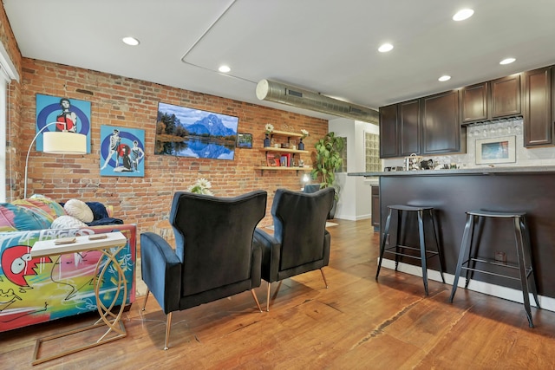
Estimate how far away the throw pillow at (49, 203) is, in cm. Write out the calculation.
Edges: (33, 194), (62, 215)
Physical size ≈ 36.0 cm
Size in the image = √((62 − 33)² + (215 − 194)²) = 36 px
Focal length ≈ 270 px
Depth = focal length × physical size / size in the image = 270 × 36.0 / 36 = 270.0 cm
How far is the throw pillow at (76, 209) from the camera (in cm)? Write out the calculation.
Edges: (64, 203), (93, 217)
Physical size ≈ 37.0 cm
Size in the image = √((93 − 64)² + (217 − 203)²) = 32 px
Depth = focal length × physical size / size in the image = 270 × 37.0 / 32 = 312.2 cm
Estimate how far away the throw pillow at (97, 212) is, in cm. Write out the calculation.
Edges: (90, 201), (98, 220)
Physical size ≈ 26.4 cm
Size in the image = √((98 − 90)² + (220 − 201)²) = 21 px
Depth = focal length × physical size / size in the image = 270 × 26.4 / 21 = 339.4 cm
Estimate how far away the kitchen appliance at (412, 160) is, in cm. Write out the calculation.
Edges: (404, 159), (422, 159)
Physical size ≈ 26.0 cm
Size in the image = 422 − 404 = 18 px
Depth = focal length × physical size / size in the image = 270 × 26.0 / 18 = 390.0 cm
